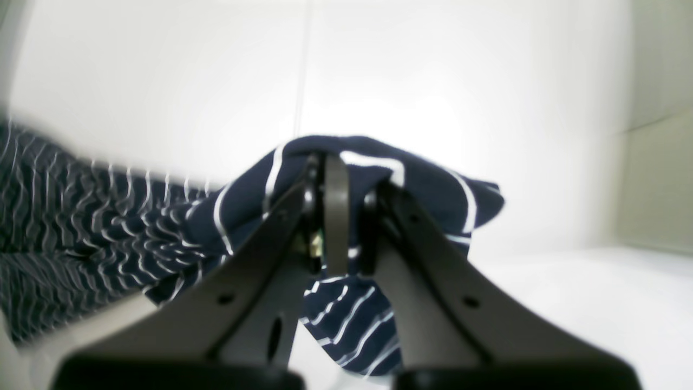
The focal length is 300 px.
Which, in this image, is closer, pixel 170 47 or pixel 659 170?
pixel 659 170

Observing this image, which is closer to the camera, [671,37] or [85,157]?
[671,37]

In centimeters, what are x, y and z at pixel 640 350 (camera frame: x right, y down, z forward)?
(29.7, 15.6, 29.4)

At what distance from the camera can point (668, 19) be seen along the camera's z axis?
281 mm

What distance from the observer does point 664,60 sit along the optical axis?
27.5 centimetres

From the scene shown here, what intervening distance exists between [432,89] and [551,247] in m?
0.21

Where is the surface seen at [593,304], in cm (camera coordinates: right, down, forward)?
(25.1, 11.1, 30.0)

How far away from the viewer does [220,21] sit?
354mm

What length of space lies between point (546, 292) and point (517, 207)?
0.305 feet

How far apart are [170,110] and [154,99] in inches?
1.09

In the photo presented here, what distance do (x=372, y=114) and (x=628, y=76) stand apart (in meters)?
0.25

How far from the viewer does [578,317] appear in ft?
0.99

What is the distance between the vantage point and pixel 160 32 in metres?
0.37

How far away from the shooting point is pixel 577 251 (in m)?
0.30

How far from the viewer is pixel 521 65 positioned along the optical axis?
11.98 inches

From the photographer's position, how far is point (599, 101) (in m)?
0.29

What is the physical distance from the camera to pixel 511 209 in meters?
0.31

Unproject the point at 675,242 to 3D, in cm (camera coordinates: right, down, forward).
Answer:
(26.6, 3.8, 23.6)

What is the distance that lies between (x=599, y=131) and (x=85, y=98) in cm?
60.8

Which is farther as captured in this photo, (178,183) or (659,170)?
(178,183)

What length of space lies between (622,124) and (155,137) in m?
0.52
